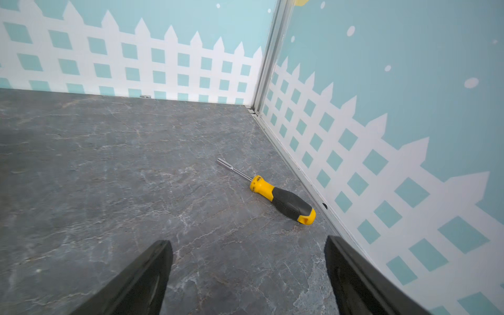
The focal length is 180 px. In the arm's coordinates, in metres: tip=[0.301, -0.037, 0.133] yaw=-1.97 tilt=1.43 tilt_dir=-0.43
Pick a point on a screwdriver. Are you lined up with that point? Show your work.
Screwdriver: at (289, 201)
Spot straight below the gripper: below the picture
Offset right in the picture: about 0.083 m
Offset up in the picture: about 0.132 m
Picture right, in the arm's axes = (cos(yaw), sin(yaw)) = (cos(-1.97), sin(-1.97)) = (-0.389, -0.921)
Picture up, in the arm's axes = (-sin(yaw), cos(yaw)) = (0.921, -0.389)
Move = offset right * picture right + offset up * picture up = 0.083 * (-0.389, -0.921) + 0.132 * (0.921, -0.389) = (0.089, -0.128) m
Goal = tip + move = (0.301, -0.037) + (0.089, -0.128) = (0.390, -0.165) m
Length of the move = sqrt(0.089^2 + (-0.128)^2) = 0.156 m
Lined up (within 0.02 m)? 0.156 >= 0.02, so no
